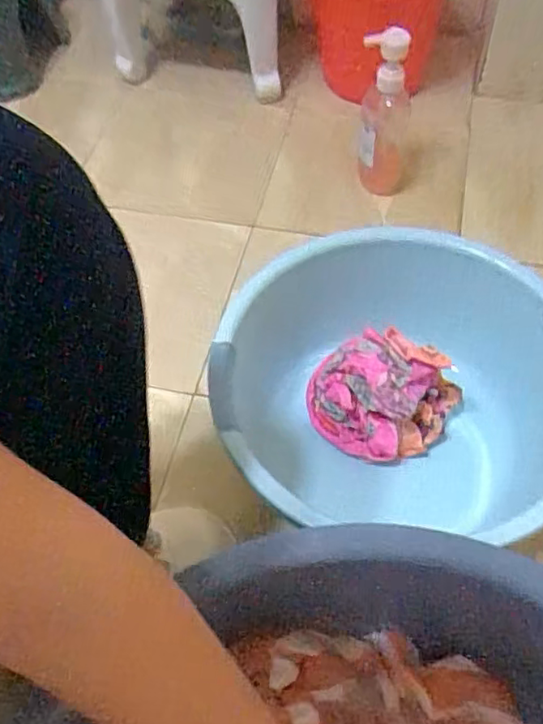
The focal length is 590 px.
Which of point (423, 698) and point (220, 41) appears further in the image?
point (220, 41)

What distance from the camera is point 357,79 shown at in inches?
42.47

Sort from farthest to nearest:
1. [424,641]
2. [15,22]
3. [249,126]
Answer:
[15,22] → [249,126] → [424,641]

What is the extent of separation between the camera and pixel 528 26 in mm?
1038

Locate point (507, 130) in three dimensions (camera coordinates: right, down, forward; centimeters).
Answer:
(36.7, -35.5, 93.1)

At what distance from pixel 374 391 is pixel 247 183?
65.9cm

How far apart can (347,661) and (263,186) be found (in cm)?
87.7

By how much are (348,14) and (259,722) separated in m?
0.957

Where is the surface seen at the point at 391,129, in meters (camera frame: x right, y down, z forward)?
(0.182, -0.347, 0.913)

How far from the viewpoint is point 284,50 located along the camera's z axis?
1.109 metres

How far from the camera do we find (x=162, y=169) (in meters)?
1.217

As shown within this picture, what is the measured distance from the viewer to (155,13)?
3.610 feet

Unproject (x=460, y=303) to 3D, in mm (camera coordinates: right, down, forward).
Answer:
(208, -63, 649)

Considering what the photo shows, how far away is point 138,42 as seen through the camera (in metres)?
1.075

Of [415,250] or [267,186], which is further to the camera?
[267,186]

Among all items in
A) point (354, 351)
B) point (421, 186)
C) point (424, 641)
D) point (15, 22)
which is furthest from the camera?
point (15, 22)

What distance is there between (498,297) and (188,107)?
2.237 ft

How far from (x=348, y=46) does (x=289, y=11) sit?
0.352 feet

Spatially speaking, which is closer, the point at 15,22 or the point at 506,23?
the point at 506,23

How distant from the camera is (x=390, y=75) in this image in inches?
32.18

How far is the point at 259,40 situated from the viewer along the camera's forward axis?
41.74 inches

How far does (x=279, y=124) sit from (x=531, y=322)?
60.3 cm

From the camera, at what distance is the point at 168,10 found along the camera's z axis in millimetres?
1083
